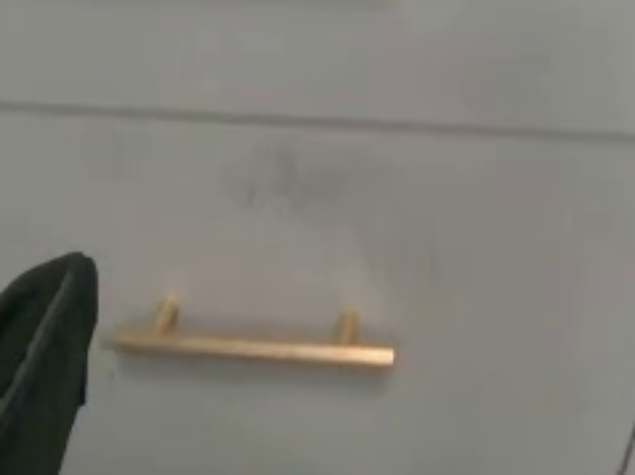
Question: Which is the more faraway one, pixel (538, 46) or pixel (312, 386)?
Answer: Pixel (312, 386) sits farther back.

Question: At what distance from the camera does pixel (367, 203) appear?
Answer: Close to 15.4 inches.

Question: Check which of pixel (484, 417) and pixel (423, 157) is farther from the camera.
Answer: Pixel (484, 417) is more distant.

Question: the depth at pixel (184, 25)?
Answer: Looks like 13.6 inches.

